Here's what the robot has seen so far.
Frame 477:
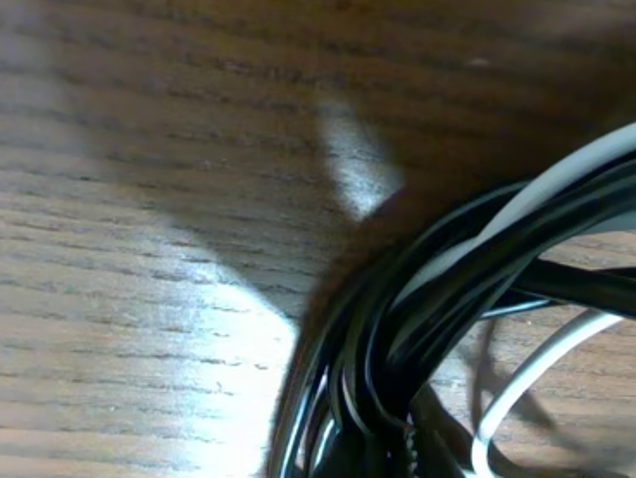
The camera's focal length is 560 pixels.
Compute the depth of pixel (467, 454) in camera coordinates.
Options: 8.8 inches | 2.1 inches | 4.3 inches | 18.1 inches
4.3 inches
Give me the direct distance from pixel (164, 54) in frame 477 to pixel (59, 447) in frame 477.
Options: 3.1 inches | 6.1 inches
3.1 inches
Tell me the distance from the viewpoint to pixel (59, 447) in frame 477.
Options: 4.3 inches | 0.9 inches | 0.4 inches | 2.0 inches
4.3 inches
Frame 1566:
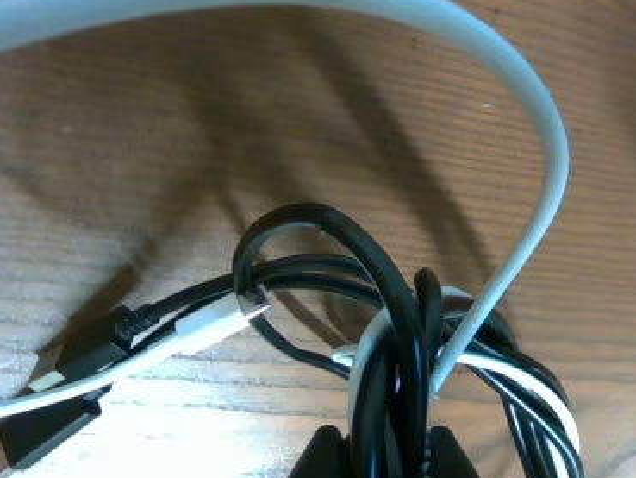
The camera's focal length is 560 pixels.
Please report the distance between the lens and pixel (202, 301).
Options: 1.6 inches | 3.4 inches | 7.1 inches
7.1 inches
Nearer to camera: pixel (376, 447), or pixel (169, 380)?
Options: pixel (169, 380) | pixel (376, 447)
pixel (376, 447)
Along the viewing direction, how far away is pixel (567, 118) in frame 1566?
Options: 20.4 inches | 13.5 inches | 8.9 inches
8.9 inches
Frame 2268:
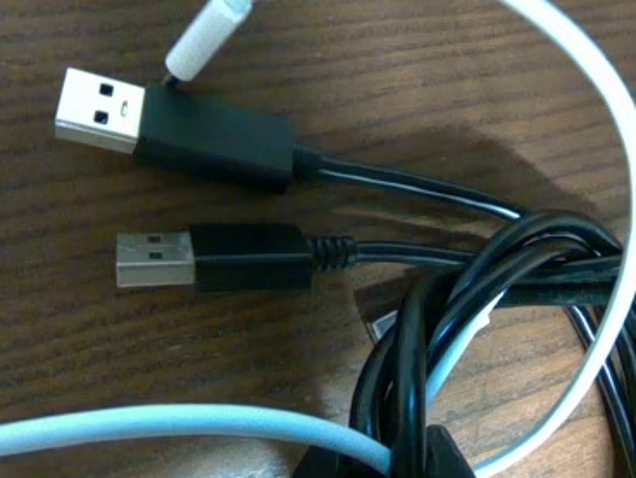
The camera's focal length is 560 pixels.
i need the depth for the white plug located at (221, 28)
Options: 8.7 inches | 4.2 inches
4.2 inches
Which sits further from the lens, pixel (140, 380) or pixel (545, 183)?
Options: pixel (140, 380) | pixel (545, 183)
pixel (545, 183)
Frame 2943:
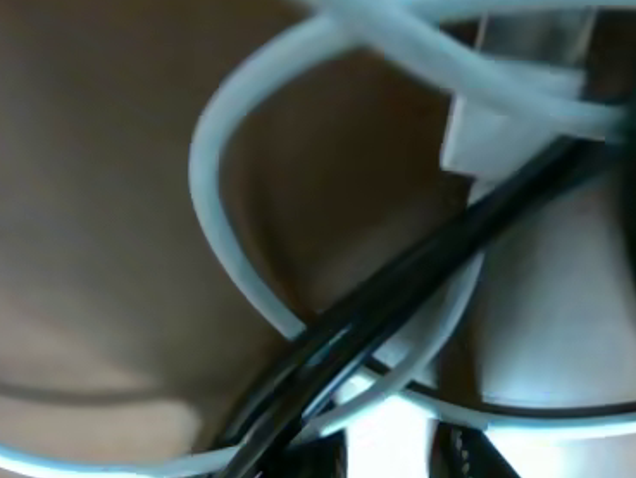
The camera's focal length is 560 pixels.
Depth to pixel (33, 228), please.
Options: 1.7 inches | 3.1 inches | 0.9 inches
3.1 inches
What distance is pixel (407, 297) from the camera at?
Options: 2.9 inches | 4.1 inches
2.9 inches
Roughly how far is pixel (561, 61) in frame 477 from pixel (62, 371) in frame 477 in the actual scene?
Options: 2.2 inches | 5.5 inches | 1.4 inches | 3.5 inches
3.5 inches
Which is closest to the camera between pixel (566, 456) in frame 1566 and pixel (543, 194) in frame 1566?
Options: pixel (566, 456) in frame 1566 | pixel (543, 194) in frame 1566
pixel (566, 456) in frame 1566
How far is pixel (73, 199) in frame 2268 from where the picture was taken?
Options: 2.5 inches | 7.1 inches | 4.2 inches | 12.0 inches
4.2 inches
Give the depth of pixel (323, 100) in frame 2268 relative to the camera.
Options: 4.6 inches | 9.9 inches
4.6 inches
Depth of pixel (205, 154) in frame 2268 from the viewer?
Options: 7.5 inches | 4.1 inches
4.1 inches
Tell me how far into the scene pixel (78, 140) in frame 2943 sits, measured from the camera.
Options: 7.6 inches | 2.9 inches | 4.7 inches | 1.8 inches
2.9 inches
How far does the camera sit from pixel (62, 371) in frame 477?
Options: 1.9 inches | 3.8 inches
3.8 inches
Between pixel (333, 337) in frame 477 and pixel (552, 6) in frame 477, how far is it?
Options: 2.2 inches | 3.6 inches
2.2 inches
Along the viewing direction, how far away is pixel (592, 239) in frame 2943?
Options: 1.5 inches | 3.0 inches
3.0 inches
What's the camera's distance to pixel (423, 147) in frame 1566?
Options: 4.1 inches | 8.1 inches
8.1 inches
